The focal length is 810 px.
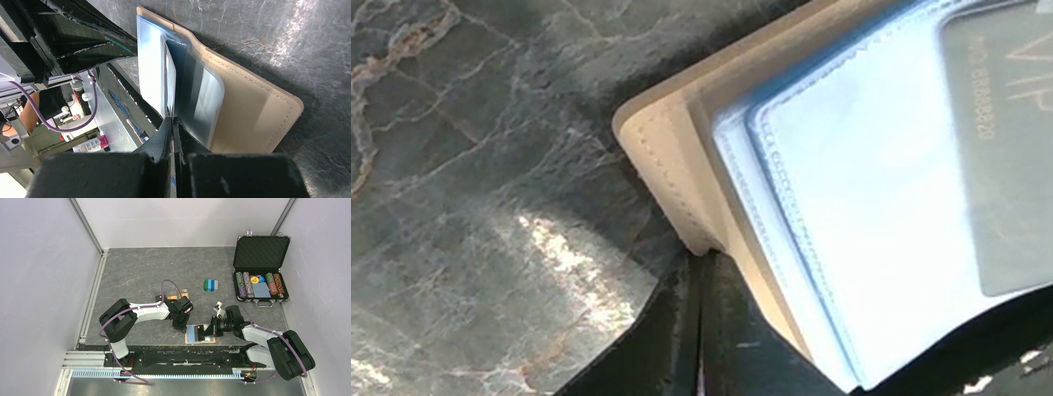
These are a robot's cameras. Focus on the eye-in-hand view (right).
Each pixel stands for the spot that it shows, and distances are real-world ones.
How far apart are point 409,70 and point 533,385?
7.6 centimetres

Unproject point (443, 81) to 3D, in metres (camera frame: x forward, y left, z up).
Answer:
(0.109, 0.035, 0.016)

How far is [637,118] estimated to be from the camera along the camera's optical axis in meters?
0.12

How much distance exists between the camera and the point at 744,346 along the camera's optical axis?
0.10 m

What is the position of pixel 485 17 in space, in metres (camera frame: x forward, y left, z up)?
(0.104, 0.028, 0.023)

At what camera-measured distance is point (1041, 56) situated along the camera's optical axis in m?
0.13

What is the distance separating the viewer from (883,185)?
139mm

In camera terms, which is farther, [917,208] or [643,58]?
[917,208]

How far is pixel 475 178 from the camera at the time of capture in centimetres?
12.1

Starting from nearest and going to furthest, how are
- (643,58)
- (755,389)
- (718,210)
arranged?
(755,389) → (643,58) → (718,210)

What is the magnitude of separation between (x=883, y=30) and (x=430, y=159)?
69 millimetres

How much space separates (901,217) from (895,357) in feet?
0.13

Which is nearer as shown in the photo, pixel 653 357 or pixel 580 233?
pixel 653 357

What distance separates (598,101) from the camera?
0.391ft

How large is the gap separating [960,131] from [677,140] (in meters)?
0.05

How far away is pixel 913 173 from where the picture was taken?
14.0 centimetres

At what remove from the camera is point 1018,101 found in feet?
0.44

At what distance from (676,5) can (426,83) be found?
0.116 feet

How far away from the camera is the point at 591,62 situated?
0.11 meters

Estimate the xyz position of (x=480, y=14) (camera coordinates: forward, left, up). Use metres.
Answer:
(0.104, 0.028, 0.024)

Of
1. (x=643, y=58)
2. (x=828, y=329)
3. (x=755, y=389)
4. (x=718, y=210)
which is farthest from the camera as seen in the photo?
(x=828, y=329)

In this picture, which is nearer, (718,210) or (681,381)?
(681,381)
